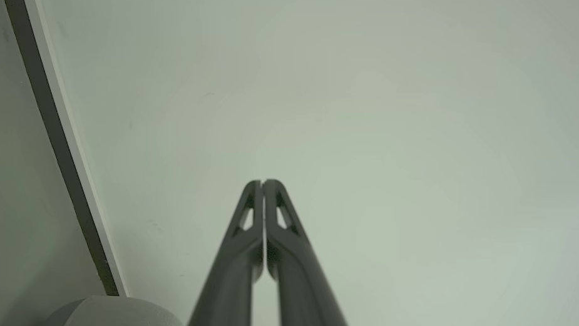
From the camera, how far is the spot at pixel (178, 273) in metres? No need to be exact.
0.87 metres, roughly.

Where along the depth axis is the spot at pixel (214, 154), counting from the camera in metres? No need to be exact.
About 0.69 metres.

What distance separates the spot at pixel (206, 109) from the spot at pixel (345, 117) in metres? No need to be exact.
0.30 metres or so.

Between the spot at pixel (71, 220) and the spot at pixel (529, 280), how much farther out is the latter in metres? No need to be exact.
0.22 metres more distance.

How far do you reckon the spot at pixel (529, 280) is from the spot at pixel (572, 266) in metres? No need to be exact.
Around 0.12 metres.

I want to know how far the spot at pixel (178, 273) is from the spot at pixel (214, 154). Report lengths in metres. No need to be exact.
I'd say 0.42 metres.

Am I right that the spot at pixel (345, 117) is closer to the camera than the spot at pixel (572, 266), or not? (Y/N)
Y

